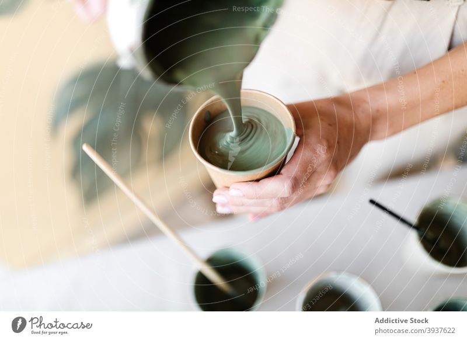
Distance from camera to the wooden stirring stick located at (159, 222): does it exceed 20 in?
nope

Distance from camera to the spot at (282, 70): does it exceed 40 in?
nope

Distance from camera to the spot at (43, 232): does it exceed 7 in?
yep

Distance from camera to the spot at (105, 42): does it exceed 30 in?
nope

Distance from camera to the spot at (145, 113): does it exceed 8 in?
yep

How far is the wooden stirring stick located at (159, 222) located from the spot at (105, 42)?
approximately 6.0 in

